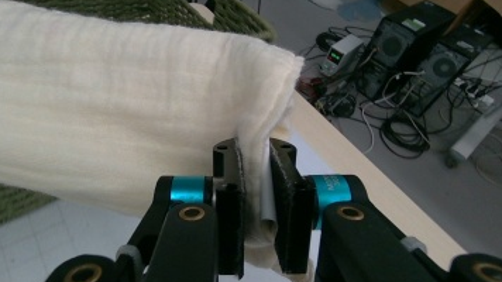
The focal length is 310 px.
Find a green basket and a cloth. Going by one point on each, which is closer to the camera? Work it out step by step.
Green basket: pixel (150, 3), depth ≈ 44.9 cm
Cloth: pixel (79, 106), depth ≈ 14.3 cm
Depths: 14.3 < 44.9
Answer: cloth
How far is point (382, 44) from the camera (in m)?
1.349
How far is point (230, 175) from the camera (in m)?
0.084
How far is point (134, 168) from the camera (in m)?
0.144
